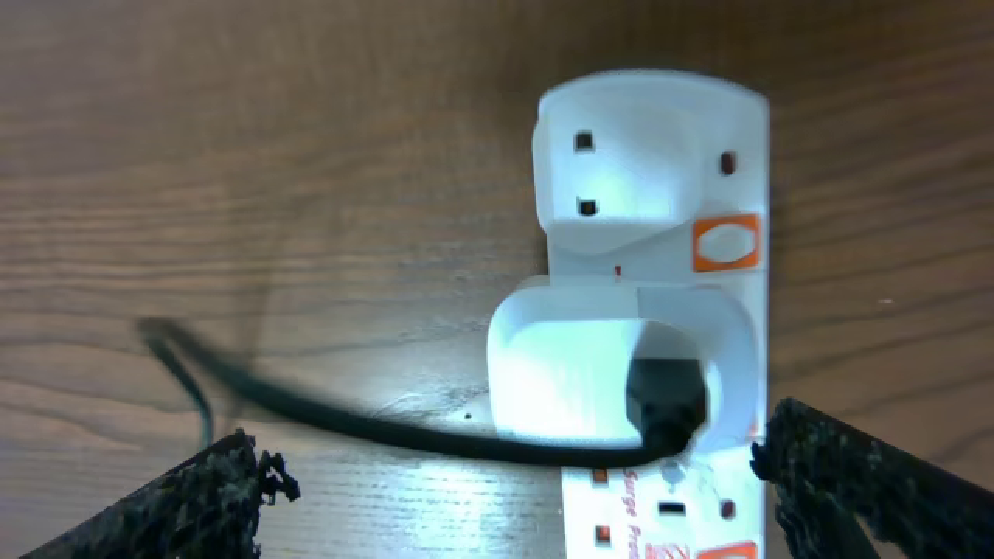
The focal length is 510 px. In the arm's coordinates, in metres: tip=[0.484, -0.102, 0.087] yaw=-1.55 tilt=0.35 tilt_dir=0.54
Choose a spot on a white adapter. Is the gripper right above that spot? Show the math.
White adapter: pixel (649, 142)
Spot straight below the gripper: (517, 392)
Error right in the picture: about 0.033 m
Error up in the picture: about 0.066 m
Picture right, in the arm's axes = (cos(yaw), sin(yaw)) = (cos(-1.55), sin(-1.55)) = (0.021, -1.000)
Picture up, in the arm's axes = (-sin(yaw), cos(yaw)) = (1.000, 0.021)
Move = error right * picture right + error up * picture up = 0.033 * (0.021, -1.000) + 0.066 * (1.000, 0.021) = (0.067, -0.032) m
New position = tip + move = (0.484, -0.102) + (0.067, -0.032) = (0.551, -0.134) m
Distance to move = sqrt(0.067^2 + (-0.032)^2) = 0.074 m
Lined up (within 0.02 m)? 0.074 >= 0.02, so no
